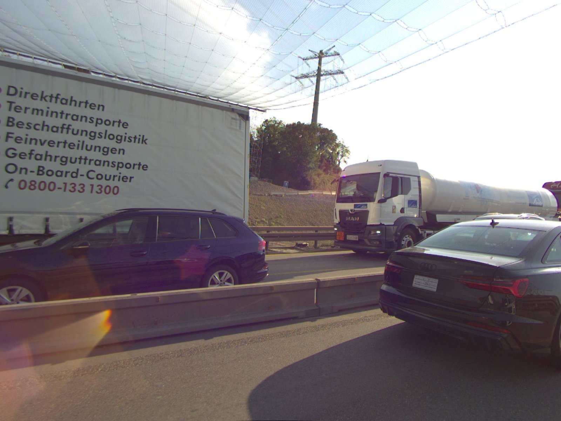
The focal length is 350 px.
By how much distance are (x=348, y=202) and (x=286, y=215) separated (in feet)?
211

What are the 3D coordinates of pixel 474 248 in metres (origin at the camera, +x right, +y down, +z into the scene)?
(2.12, 0.40, 3.79)

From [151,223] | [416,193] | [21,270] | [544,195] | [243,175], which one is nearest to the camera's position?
[21,270]

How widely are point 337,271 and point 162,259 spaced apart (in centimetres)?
489

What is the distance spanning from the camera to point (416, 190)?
40.0 ft

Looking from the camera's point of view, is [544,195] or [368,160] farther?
[544,195]

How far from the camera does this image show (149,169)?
295 inches

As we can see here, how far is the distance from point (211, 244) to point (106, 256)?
1.51 m

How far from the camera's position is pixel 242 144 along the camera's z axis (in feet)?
28.3

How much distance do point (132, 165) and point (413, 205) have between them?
9.24m

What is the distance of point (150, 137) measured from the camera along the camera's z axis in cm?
749

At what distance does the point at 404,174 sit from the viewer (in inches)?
470

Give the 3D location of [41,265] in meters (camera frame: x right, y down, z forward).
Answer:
(-2.95, 0.66, 4.24)

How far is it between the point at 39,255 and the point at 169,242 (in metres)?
1.63

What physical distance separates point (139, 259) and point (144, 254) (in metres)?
0.12

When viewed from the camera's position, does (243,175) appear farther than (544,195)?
No

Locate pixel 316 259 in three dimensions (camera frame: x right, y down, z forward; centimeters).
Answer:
(110, 145, 1051)

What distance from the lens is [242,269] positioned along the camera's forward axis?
18.8 feet

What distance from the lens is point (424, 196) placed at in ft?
43.2

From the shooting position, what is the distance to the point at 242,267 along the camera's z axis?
5.80m

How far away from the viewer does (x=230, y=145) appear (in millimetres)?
8453

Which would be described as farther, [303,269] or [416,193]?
[416,193]

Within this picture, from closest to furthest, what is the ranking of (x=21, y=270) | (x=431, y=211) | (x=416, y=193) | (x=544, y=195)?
(x=21, y=270) < (x=416, y=193) < (x=431, y=211) < (x=544, y=195)
